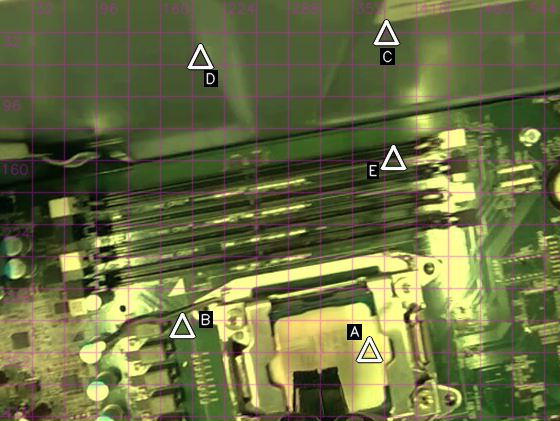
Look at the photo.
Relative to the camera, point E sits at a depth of 7.1 in.
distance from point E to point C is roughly 3.8 in
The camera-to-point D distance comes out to 3.5 in.
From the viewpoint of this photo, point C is 3.5 in away.
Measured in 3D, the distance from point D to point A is 5.2 in.
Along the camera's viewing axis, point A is 6.9 in out.
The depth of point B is 7.2 in.
